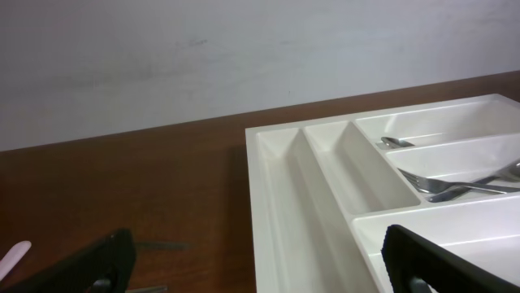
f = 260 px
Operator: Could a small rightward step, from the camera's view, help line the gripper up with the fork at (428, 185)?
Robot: yes
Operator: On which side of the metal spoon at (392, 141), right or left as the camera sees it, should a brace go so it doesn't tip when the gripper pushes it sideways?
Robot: right
